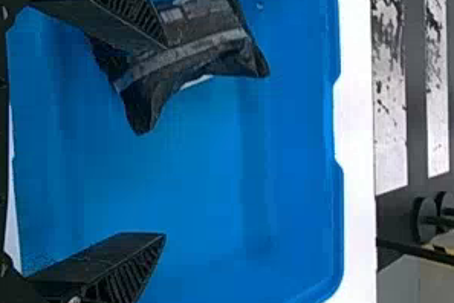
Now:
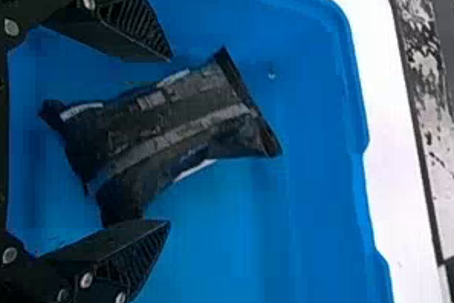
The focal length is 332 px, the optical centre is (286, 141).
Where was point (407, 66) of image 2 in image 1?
[371, 14]
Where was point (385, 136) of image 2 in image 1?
[349, 74]
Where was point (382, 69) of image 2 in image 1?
[354, 13]
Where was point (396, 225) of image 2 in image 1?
[348, 149]
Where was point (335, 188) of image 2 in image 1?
[308, 110]
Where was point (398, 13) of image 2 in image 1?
out of view
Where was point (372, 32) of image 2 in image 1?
out of view
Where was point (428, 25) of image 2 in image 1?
out of view
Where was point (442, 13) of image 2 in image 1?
out of view
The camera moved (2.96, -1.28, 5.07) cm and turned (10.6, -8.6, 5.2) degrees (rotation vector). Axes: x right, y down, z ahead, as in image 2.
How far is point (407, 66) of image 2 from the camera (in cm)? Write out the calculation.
Same point in image 1: (371, 14)
Lens distortion: small
With the camera's turn undone = (371, 14) rotated by (-10.6, 8.6, -5.2) degrees = (411, 67)
Parallax in x = 411 - 407 = 4 px, too small to triangulate
Depth: about 181.4 cm
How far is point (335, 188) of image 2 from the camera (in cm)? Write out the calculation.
Same point in image 1: (308, 110)
Lens distortion: small
With the camera's turn undone = (308, 110) rotated by (-10.6, 8.6, -5.2) degrees = (359, 167)
Parallax in x = 359 - 335 = 24 px
Pixels from centre = 359 - 286 = 73 px
Depth = (focal length * move right - pixels from centre * move ahead) / parallax = (332 * 2.96 - 73 * 5.07) / 24 = (982.72 - 370.11) / 24 = 612.61 / 24 = 25.5 cm
